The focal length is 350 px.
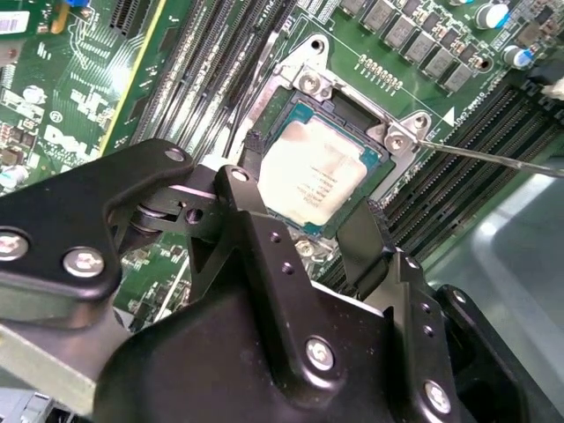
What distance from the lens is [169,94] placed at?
0.15 meters

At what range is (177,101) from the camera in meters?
0.15

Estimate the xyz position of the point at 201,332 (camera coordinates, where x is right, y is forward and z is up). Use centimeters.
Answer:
(-1.4, 6.1, -2.2)

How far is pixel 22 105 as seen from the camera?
15.4 cm

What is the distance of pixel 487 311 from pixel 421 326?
0.09 m

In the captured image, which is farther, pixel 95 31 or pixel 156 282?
pixel 156 282

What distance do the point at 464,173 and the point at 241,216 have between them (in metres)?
0.13

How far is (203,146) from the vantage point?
16.0 centimetres

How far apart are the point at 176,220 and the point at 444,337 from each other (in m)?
0.08

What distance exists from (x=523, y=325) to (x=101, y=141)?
19.8 centimetres

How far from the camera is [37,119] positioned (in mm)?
158

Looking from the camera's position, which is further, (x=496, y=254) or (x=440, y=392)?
(x=496, y=254)

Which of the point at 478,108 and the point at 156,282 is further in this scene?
the point at 156,282

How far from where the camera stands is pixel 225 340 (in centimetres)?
6.3

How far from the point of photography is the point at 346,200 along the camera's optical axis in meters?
0.17

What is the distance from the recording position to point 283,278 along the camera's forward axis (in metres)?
0.07

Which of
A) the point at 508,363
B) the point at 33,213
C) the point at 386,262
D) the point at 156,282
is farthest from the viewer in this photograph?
the point at 156,282

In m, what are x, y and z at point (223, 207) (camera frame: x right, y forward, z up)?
(-0.017, 0.102, 0.001)

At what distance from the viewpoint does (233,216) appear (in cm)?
9.4

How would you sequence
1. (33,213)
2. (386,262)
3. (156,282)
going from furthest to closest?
(156,282) > (386,262) > (33,213)

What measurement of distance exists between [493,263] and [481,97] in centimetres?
7.7

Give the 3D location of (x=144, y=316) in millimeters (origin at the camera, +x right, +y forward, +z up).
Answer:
(-86, 220, -68)
